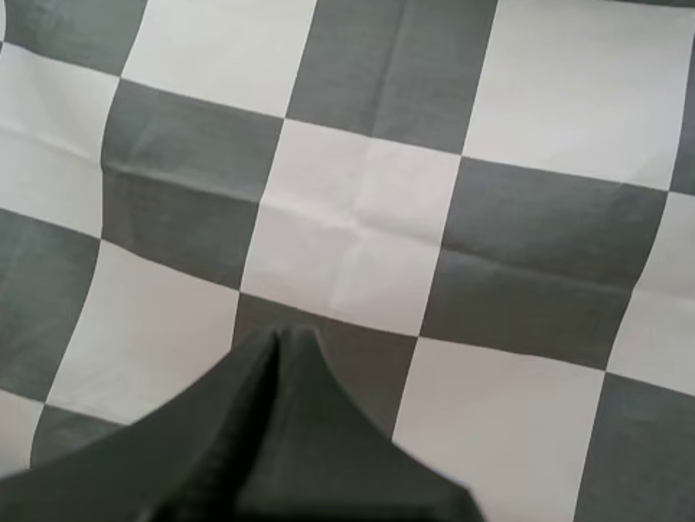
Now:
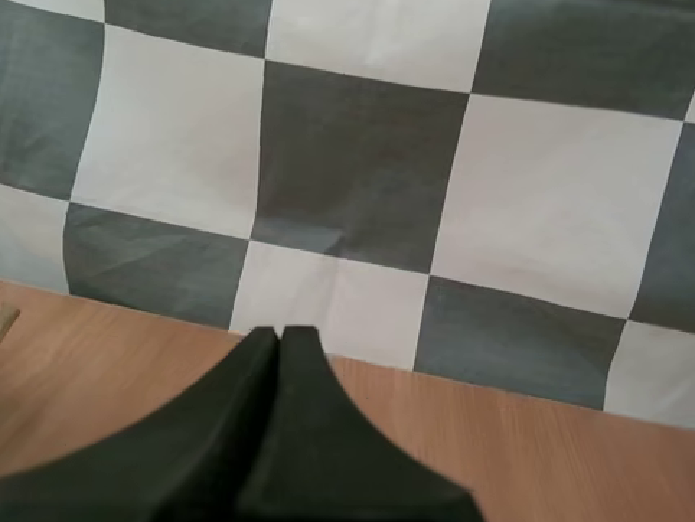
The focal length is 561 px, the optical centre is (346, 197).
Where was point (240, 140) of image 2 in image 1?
[211, 358]
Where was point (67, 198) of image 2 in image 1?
[42, 400]
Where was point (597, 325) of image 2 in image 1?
out of view
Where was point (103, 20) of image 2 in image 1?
[99, 237]
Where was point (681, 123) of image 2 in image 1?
[603, 372]
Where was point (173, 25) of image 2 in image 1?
[162, 252]
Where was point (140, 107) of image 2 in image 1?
[123, 319]
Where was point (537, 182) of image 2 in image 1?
[478, 417]
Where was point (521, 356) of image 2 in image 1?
out of view
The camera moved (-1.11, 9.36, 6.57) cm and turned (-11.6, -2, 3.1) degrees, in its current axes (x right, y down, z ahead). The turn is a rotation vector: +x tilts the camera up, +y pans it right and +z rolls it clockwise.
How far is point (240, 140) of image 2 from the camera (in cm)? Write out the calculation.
In image 1: (211, 358)
Lens distortion: small
With the camera's turn undone = (211, 358) rotated by (11.6, 2, -3.1) degrees = (242, 246)
Parallax in y = 246 - 140 = 106 px
Pixels from centre = 246 - 197 = 49 px
Depth = (focal length · move down - pixels from centre · move ahead) / parallax = (561 · 9.36 - 49 · 6.57) / 106 = (5250.96 - 321.93) / 106 = 4929.03 / 106 = 46.5 cm
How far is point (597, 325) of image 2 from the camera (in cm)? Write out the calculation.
In image 1: out of view, so can't triangulate
Estimated depth ≈ 44.3 cm
